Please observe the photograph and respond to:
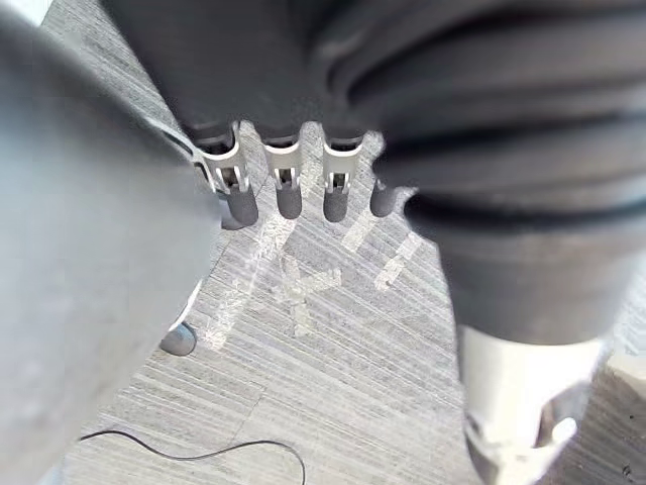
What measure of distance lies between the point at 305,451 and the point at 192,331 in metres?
0.378

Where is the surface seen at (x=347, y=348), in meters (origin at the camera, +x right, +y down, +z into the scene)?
(0.031, 0.206, 0.654)

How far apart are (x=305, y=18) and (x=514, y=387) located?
81mm

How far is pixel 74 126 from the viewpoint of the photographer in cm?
7.6

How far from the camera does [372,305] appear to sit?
0.642 meters

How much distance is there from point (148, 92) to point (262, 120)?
0.585m

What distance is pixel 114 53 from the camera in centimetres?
50.0

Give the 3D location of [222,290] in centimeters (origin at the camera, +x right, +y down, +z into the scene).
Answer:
(-21.1, 7.3, 58.0)

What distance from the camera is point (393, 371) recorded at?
0.686 m

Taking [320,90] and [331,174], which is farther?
[331,174]

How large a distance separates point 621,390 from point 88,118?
48.52 inches

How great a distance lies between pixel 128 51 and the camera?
1.654 ft

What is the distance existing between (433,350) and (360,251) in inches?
11.50

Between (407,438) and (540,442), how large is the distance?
0.790 meters

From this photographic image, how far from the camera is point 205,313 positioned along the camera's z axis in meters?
0.584

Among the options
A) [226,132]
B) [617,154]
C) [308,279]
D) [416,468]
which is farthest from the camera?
[416,468]

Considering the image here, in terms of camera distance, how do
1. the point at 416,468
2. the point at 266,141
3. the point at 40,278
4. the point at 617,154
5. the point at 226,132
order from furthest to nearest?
the point at 416,468 → the point at 266,141 → the point at 226,132 → the point at 40,278 → the point at 617,154

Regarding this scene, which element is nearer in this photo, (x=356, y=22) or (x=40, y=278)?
(x=356, y=22)

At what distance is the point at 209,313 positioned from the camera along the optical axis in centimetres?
58.5

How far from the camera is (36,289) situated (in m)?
0.067

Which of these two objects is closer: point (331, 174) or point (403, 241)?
point (331, 174)

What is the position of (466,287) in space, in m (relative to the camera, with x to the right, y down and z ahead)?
(0.028, 0.008, 0.065)

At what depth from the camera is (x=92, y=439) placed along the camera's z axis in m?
0.598
